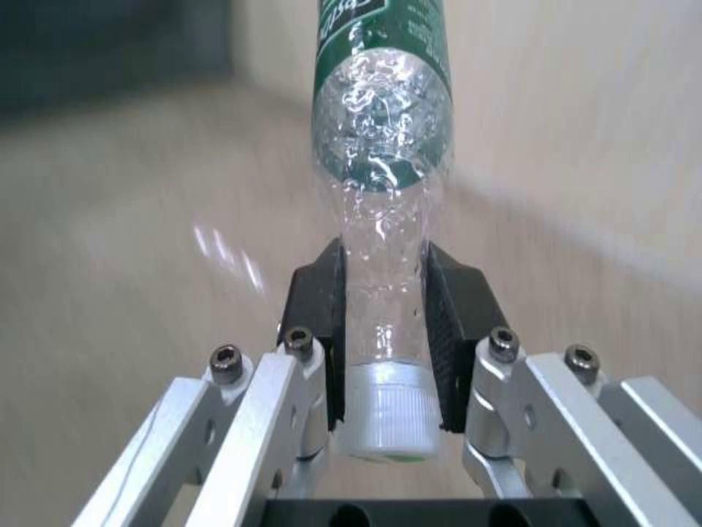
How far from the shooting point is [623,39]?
455 mm

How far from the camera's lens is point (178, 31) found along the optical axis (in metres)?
0.700

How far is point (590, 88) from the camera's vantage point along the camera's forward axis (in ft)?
1.612

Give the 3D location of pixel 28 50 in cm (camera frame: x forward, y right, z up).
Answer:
(52.0, -47.2, 23.6)

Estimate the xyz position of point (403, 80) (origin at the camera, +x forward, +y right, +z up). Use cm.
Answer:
(12.1, 1.8, 4.7)

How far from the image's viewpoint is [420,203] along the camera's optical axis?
118 mm

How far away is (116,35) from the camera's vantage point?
1.972 ft

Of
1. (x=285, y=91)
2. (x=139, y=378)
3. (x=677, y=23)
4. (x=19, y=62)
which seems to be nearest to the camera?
(x=139, y=378)

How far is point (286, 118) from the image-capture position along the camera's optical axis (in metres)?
0.801

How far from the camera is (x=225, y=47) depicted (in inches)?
32.87

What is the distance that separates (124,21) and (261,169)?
294 mm

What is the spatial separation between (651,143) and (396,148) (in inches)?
20.99

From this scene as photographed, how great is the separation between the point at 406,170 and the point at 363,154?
0.58 inches

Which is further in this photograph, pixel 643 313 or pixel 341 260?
pixel 643 313

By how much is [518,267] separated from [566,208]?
0.139 meters

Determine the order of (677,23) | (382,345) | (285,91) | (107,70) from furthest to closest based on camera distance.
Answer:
(285,91) > (107,70) > (677,23) > (382,345)

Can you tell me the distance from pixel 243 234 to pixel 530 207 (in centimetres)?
46.2

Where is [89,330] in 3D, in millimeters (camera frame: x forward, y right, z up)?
(348, -257, -48)

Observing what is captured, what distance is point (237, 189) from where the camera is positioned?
56.9 cm

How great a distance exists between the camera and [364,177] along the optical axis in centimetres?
11.6

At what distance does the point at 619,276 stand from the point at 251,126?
0.681 m

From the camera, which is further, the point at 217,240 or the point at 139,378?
the point at 217,240
